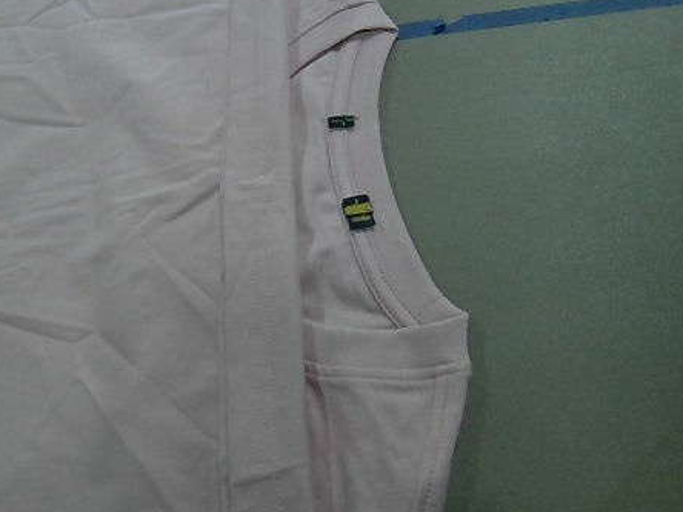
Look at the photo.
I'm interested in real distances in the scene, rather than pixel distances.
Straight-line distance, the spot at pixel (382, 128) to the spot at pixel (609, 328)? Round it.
About 13 centimetres.
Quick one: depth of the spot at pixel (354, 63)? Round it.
About 35 centimetres.
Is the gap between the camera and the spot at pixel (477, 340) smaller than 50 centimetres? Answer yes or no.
Yes.
